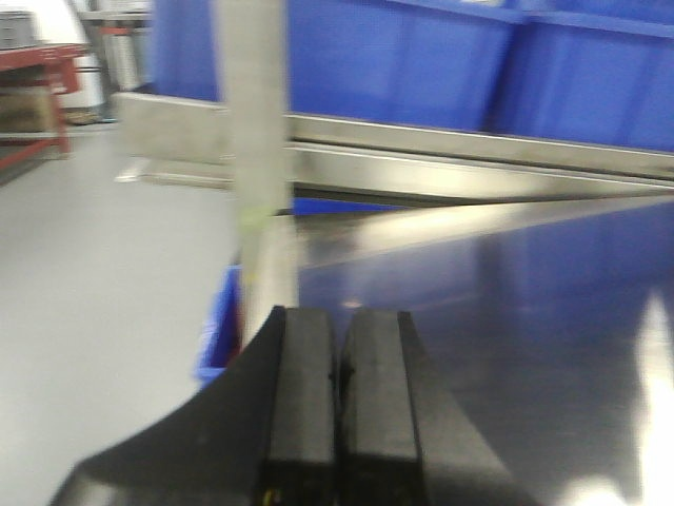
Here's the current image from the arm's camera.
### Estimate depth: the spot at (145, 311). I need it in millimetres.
1911 mm

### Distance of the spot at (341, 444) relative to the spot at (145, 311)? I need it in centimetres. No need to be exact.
196 cm

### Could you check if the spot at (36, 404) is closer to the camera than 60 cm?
no

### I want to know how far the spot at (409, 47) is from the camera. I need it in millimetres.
646 mm

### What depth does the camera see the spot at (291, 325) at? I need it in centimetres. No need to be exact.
11 cm

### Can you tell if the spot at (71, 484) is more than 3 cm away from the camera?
yes

